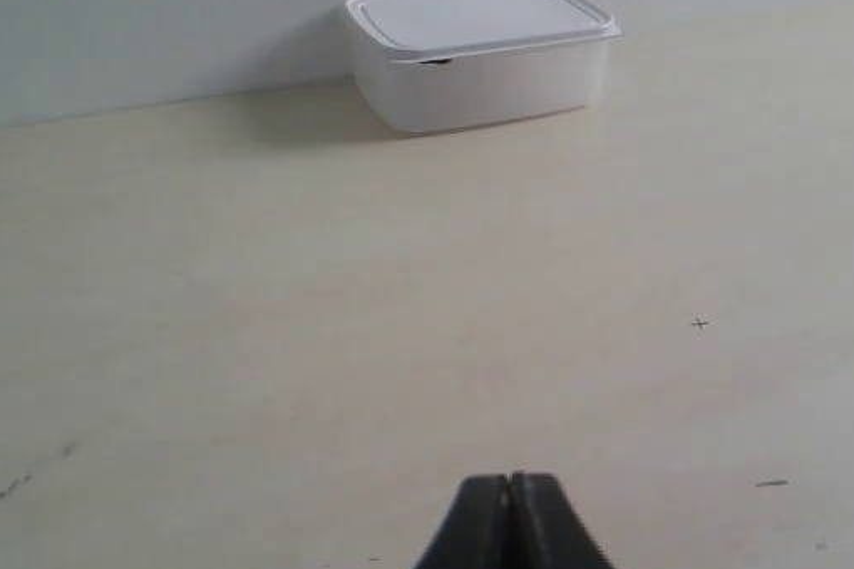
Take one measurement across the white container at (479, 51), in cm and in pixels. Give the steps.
Actual size ≈ 19.5 cm
Opposite edges: (351, 67), (610, 44)
Apparent size = √((610 − 351)² + (67 − 44)²) = 260 px
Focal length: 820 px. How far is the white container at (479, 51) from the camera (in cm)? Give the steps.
Depth = focal length × actual size ÷ apparent size = 820 × 19.5 ÷ 260 = 61.5 cm
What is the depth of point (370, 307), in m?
0.432
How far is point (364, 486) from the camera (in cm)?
33.6
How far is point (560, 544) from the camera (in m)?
0.093
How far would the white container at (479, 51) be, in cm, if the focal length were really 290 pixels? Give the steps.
Depth = focal length × actual size ÷ apparent size = 290 × 19.5 ÷ 260 = 21.8 cm
